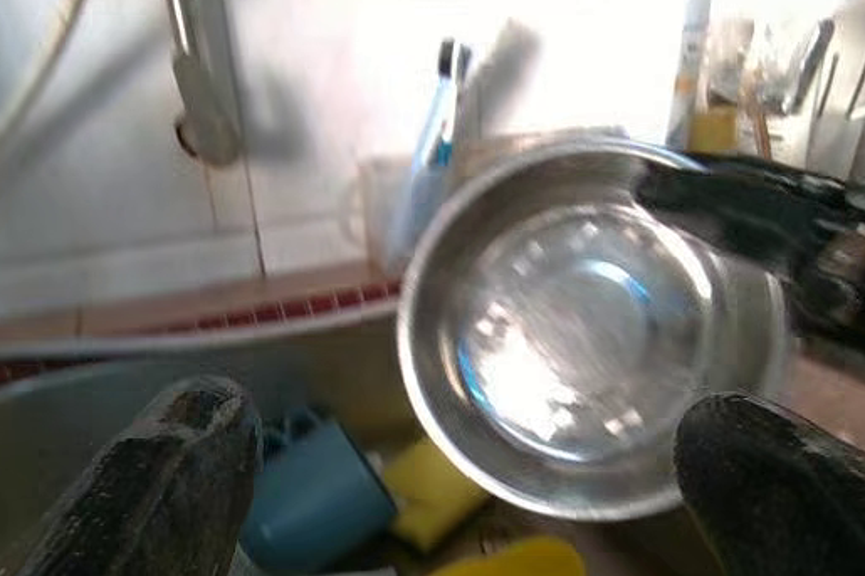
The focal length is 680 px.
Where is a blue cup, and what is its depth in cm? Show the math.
Location: (323, 502)
Opposite edges: (273, 456), (339, 558)
Span in the image = √((339 - 273)² + (558 - 456)²) = 121 px
Physical span ≈ 7.8 cm
Depth = focal length · physical span / span in the image = 680 · 7.8 / 121 = 43.8 cm
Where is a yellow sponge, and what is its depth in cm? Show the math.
Location: (435, 494)
Opposite edges: (390, 463), (455, 528)
Span in the image = √((455 - 390)² + (528 - 463)²) = 92 px
Physical span ≈ 7.0 cm
Depth = focal length · physical span / span in the image = 680 · 7.0 / 92 = 51.7 cm
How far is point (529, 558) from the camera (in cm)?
38.3
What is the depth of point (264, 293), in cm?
49.6
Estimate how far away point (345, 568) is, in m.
0.452
